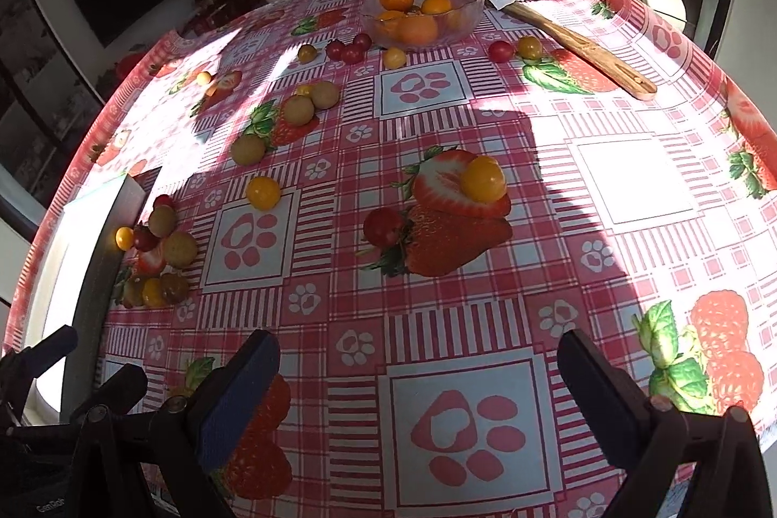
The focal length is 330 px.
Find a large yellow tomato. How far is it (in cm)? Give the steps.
Position in the image: (483, 178)
Edge pixels: (472, 161), (493, 202)
Size in the image = √((493 − 472)² + (202 − 161)²) = 46 px
True size ≈ 2.4 cm
Depth = focal length × true size ÷ size in the image = 330 × 2.4 ÷ 46 = 17.2 cm
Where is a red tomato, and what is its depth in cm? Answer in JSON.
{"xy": [384, 227], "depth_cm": 16.3}
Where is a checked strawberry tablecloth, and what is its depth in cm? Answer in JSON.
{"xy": [458, 313], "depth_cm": 15.0}
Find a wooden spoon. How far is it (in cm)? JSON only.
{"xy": [582, 47], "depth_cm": 23.2}
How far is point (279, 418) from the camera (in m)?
0.136
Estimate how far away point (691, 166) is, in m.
0.162
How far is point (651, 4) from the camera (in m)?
0.391
